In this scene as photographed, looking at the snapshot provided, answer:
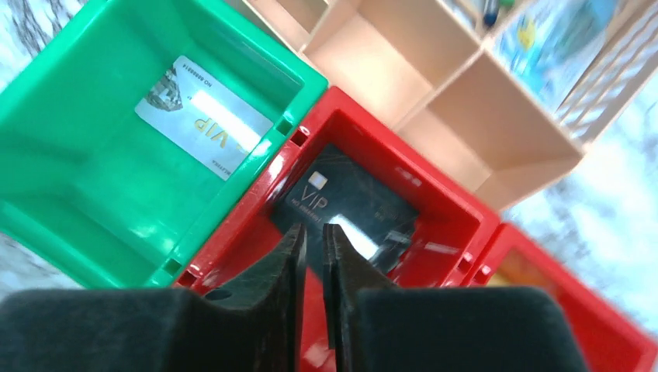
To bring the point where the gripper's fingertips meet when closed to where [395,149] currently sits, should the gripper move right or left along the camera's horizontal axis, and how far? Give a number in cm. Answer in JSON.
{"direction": "right", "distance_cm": 4.1}

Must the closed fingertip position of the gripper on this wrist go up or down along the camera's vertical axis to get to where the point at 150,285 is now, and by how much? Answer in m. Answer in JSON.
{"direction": "down", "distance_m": 0.030}

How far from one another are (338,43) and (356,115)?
0.085 meters

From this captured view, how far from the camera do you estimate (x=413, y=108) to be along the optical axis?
23.9cm

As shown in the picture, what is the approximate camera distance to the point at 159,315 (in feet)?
0.105

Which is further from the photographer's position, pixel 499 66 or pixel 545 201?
pixel 545 201

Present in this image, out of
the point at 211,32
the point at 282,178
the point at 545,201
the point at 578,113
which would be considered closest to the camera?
the point at 282,178

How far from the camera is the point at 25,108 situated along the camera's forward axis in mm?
162

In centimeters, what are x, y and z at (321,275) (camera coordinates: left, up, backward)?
(0.7, -6.3, -24.4)

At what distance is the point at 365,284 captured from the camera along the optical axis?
81 millimetres

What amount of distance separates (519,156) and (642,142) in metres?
0.156

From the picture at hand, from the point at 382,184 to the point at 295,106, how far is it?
0.100m

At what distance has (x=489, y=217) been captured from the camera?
183mm

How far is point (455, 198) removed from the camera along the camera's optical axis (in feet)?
0.598

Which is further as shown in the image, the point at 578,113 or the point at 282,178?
the point at 578,113

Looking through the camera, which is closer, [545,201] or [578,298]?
[578,298]

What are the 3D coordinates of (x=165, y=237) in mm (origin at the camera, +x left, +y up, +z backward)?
(116, -35, -234)

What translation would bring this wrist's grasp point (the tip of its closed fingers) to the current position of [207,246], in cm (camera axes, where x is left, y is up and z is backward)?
(5.4, -1.0, -1.5)

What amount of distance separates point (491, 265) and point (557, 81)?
166 millimetres

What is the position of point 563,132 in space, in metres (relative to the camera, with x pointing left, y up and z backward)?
(-0.126, 0.030, -0.180)

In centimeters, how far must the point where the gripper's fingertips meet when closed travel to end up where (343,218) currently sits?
9.7

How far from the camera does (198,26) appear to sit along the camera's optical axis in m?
0.202

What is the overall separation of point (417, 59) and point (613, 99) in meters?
0.120

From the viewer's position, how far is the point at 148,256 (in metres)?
0.232

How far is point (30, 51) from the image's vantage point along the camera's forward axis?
236 mm

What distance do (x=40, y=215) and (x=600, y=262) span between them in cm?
40.2

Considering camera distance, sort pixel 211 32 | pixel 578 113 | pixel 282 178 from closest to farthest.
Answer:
pixel 282 178, pixel 211 32, pixel 578 113
